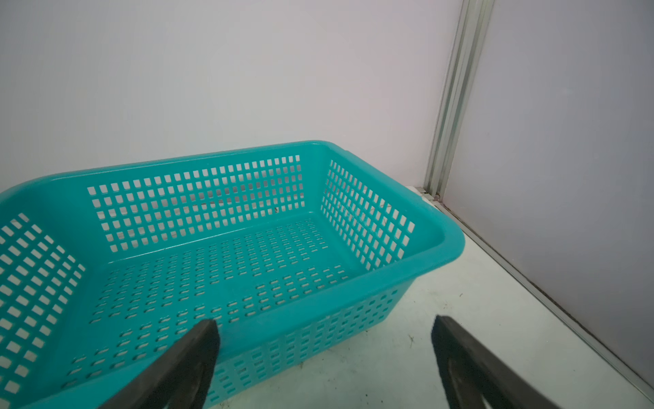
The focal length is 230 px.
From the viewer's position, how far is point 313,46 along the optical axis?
0.353m

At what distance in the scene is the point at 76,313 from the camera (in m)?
0.223

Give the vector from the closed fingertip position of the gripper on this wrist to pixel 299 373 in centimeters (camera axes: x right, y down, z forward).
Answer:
(-1.8, 8.2, 9.0)

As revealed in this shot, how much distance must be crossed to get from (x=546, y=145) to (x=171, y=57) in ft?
1.681

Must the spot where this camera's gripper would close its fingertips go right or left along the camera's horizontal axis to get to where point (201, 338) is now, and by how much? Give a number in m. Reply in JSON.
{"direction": "left", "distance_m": 0.043}

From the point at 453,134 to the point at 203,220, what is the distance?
444 millimetres

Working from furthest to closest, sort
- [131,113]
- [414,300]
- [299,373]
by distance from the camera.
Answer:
[131,113] → [414,300] → [299,373]

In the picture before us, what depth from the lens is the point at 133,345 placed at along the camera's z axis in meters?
0.200

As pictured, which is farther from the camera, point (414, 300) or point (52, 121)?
point (52, 121)

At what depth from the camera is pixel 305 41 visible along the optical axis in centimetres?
34.8

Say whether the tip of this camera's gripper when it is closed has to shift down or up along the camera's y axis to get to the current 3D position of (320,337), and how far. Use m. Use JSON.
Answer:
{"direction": "down", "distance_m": 0.046}

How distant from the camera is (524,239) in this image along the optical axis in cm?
31.9

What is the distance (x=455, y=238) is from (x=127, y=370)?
0.195 meters

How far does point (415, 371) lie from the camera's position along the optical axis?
0.187 m

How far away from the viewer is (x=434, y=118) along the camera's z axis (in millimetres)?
446

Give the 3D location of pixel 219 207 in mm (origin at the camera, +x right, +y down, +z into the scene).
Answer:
(-136, 12, 303)

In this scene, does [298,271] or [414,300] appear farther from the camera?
[298,271]

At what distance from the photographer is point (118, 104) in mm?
339

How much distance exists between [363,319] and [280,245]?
0.495ft

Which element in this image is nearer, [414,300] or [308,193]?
[414,300]

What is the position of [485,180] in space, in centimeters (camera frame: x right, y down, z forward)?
(26.7, -2.6, 37.5)

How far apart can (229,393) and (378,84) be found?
1.390ft

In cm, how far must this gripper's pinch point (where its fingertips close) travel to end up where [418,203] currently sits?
14.0

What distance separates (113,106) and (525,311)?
22.74 inches

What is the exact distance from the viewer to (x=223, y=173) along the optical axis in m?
0.289

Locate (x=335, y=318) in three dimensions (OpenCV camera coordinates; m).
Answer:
(0.008, 0.079, 0.160)

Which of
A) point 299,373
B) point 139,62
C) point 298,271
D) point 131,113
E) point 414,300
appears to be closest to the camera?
point 299,373
